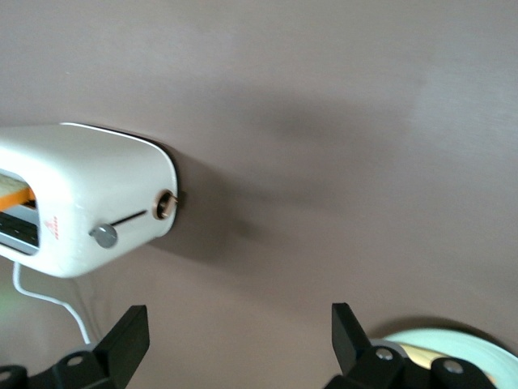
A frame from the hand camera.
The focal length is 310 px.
I'm curious how wide the toaster button is. Report lengths in centimeters.
2.5

